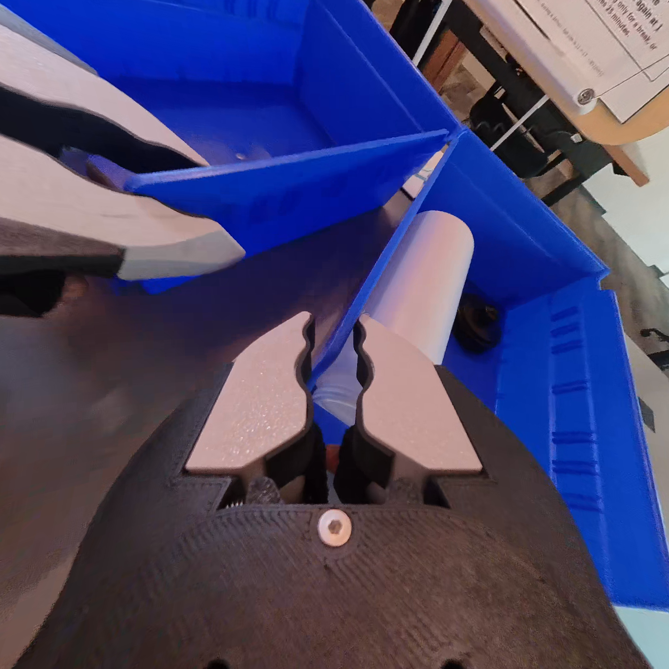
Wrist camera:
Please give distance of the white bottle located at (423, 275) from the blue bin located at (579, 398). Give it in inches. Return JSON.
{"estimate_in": 6.3}
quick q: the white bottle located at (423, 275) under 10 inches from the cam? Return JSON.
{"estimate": true}
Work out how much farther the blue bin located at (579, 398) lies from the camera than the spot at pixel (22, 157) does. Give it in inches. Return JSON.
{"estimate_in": 5.8}
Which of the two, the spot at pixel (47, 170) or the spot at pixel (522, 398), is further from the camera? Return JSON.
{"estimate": "spot at pixel (522, 398)"}
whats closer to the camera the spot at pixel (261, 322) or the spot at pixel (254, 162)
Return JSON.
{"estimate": "spot at pixel (254, 162)"}
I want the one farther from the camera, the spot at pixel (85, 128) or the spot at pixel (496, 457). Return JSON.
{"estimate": "spot at pixel (85, 128)"}
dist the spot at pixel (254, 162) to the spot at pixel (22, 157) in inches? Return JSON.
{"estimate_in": 3.0}
